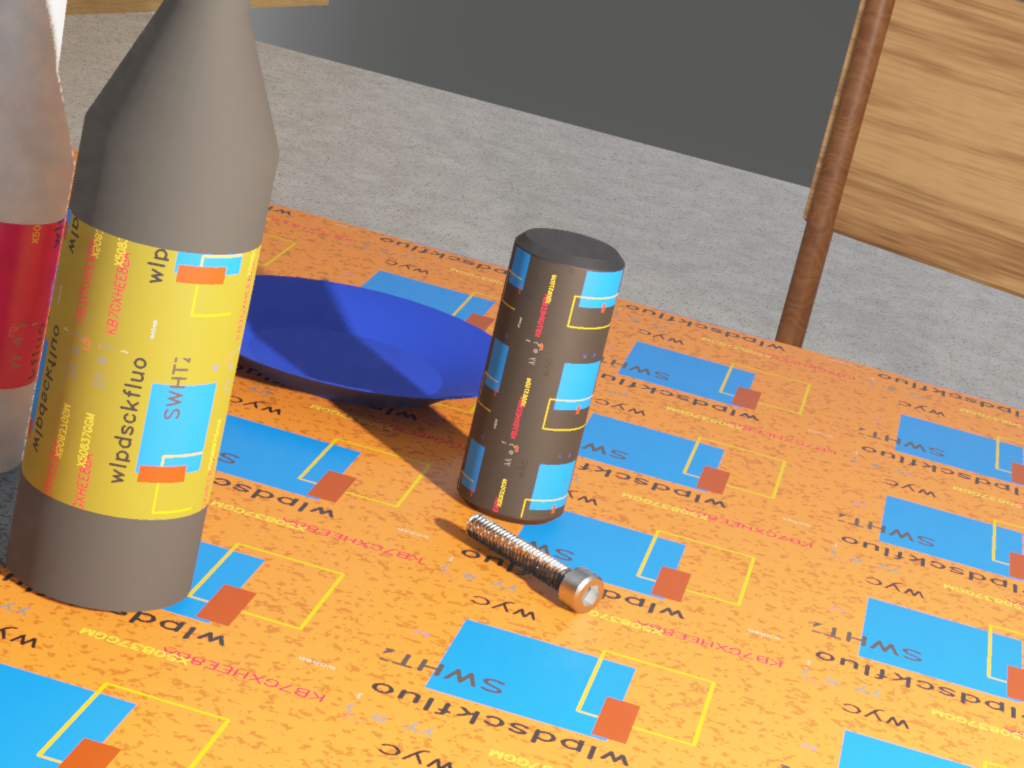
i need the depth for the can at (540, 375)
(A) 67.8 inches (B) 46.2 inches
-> B
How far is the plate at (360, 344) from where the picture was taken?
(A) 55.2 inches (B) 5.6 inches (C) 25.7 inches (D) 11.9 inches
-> A
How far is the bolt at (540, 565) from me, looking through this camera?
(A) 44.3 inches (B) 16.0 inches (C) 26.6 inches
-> A
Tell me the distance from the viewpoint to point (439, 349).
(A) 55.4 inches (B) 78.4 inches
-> A
